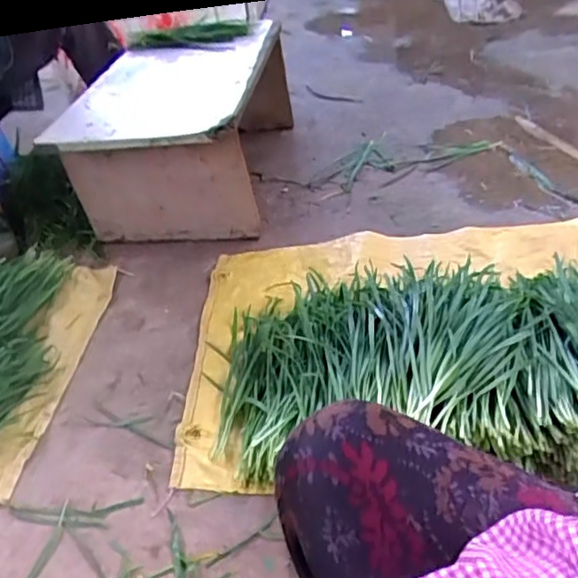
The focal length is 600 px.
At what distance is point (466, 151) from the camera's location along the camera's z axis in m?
1.549

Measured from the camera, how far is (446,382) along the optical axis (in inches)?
29.69

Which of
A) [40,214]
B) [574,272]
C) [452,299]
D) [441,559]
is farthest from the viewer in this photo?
[40,214]

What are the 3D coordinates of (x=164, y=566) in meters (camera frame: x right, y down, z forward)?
(-0.157, 0.349, 0.754)

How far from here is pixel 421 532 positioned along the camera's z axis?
0.370 m

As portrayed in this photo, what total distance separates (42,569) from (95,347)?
40.2cm

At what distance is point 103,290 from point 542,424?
2.730 feet

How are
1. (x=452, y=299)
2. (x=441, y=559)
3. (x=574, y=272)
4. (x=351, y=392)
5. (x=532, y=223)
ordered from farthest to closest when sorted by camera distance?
(x=532, y=223) > (x=574, y=272) > (x=452, y=299) > (x=351, y=392) > (x=441, y=559)

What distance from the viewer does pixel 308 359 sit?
88.0cm

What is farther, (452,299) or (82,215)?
(82,215)

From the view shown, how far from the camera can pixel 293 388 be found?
860 millimetres

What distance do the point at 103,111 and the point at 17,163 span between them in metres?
0.346

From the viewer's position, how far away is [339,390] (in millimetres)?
828

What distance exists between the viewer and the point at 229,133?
1.030 metres

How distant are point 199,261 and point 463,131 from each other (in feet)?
2.862

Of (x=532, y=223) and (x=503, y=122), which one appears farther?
(x=503, y=122)

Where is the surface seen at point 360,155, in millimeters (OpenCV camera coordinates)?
(181, -339, 1520)

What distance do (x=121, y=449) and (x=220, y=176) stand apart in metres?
0.525

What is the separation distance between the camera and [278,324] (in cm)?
96.6

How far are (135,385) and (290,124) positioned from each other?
32.70 inches

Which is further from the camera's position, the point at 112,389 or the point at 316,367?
the point at 112,389

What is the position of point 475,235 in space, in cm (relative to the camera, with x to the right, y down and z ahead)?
(38.3, -11.0, 122.8)

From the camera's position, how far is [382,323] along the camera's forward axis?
36.13 inches
